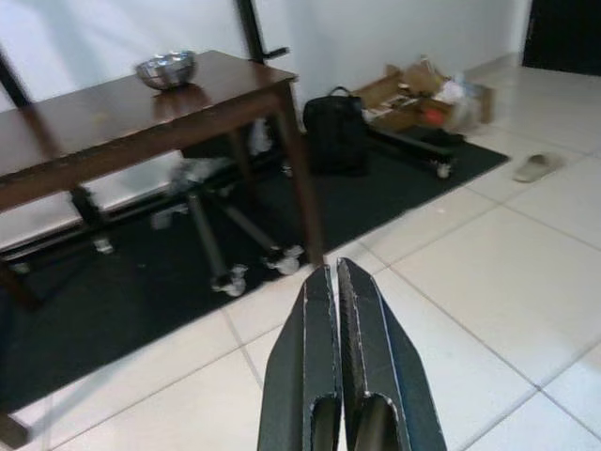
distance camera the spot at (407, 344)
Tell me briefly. I'd say 8.0 centimetres.
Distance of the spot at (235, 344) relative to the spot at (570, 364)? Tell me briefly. Around 78.2 centimetres.
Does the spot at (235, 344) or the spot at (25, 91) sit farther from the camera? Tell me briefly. I think the spot at (25, 91).
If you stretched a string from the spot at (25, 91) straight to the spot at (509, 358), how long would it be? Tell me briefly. Straight line: 155.4 centimetres.
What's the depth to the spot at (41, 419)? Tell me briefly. It's about 94.4 centimetres away.
